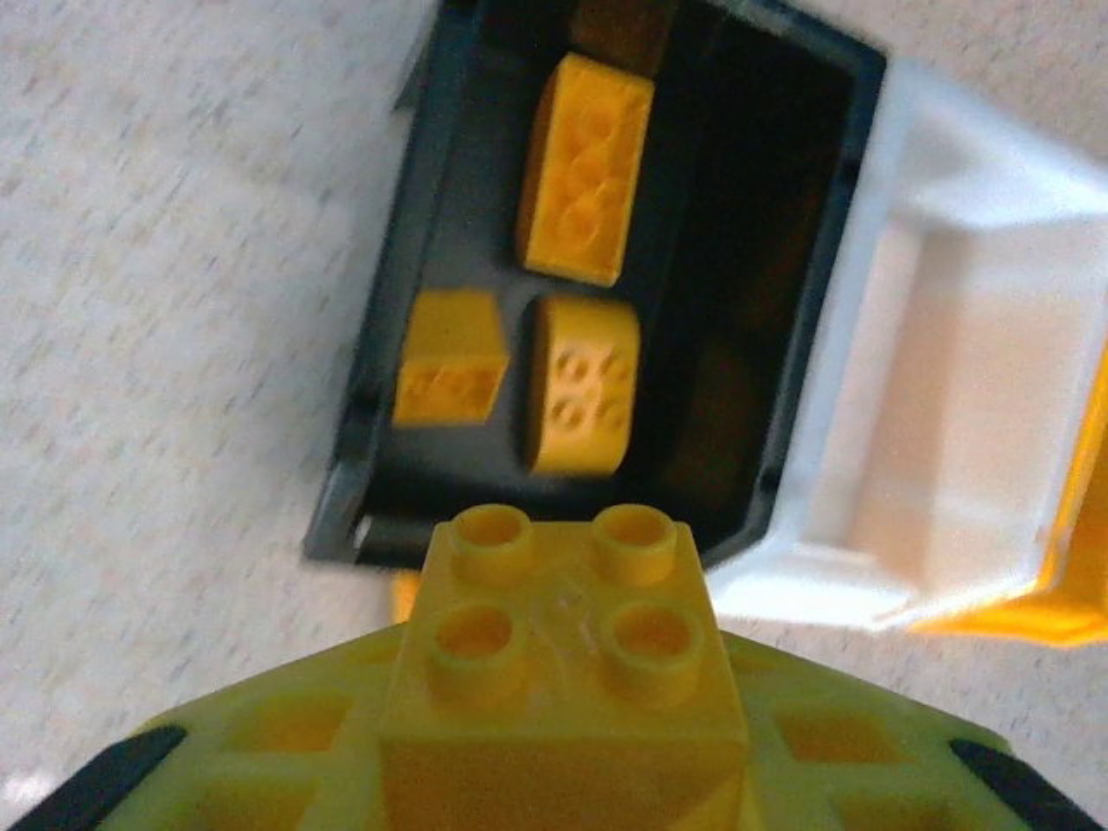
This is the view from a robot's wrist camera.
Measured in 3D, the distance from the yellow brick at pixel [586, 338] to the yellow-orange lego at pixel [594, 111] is 72 mm.
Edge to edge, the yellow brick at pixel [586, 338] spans 35 mm.
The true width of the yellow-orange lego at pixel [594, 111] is 35 mm.
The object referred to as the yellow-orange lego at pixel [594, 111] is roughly 66 mm long.
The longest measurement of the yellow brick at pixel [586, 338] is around 60 mm.
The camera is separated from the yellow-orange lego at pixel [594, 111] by 211 mm.
